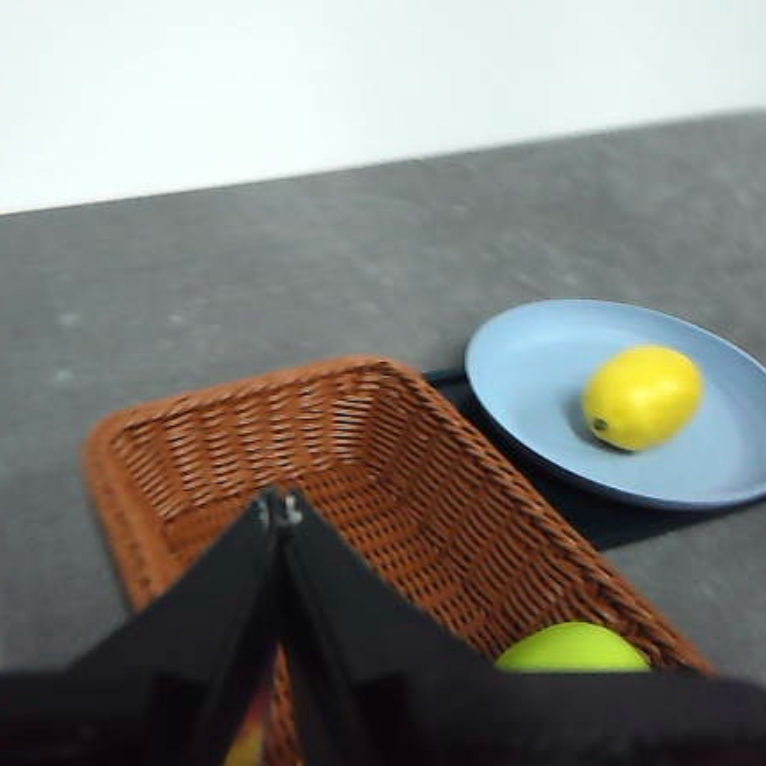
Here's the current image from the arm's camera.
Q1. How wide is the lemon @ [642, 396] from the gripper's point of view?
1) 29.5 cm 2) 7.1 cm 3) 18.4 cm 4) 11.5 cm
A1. 2

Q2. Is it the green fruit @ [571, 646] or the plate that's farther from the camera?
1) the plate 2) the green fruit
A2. 1

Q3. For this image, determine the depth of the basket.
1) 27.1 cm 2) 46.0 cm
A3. 2

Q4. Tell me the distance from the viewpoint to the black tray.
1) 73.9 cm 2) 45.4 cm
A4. 2

